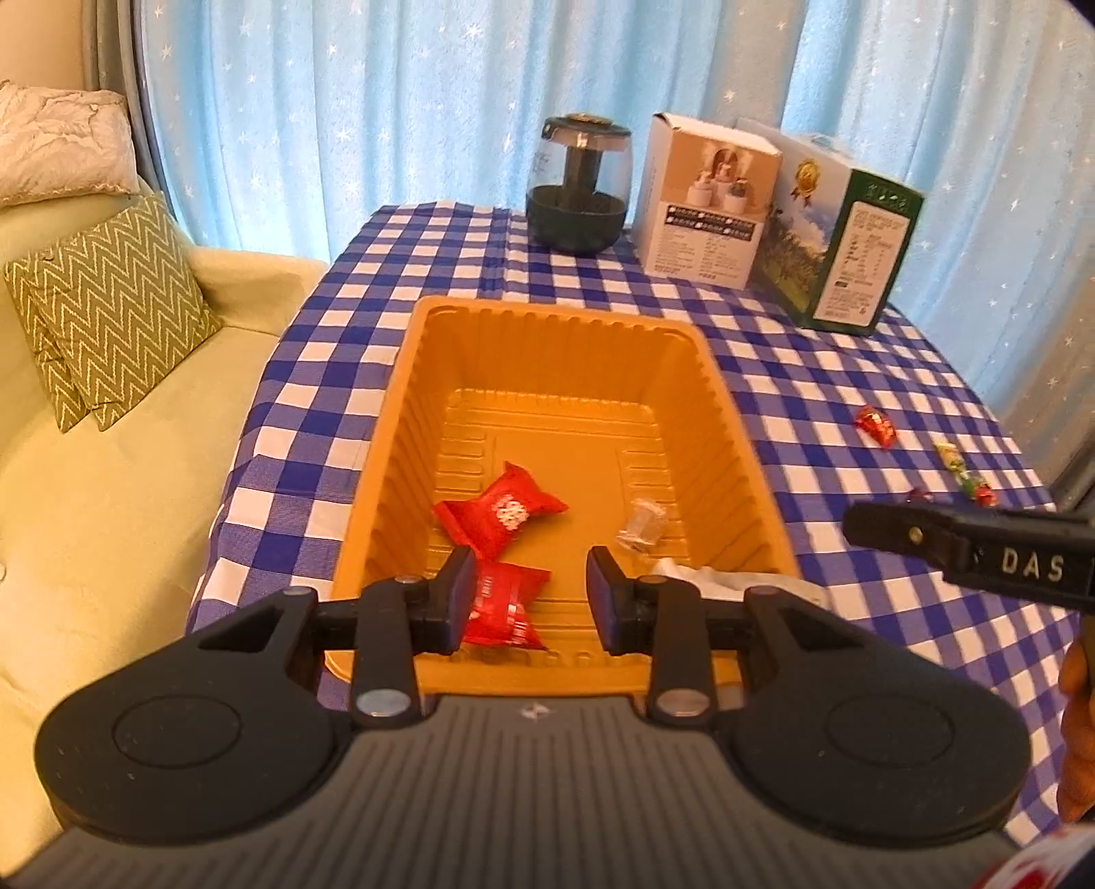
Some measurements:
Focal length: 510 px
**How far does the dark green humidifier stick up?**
15.3 centimeters

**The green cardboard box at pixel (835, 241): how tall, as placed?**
19.6 centimeters

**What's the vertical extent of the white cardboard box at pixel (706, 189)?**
18.0 centimeters

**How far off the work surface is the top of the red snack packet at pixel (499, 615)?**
3.3 centimeters

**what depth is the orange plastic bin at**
39.1 centimeters

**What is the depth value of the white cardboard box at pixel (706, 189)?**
50.5 centimeters

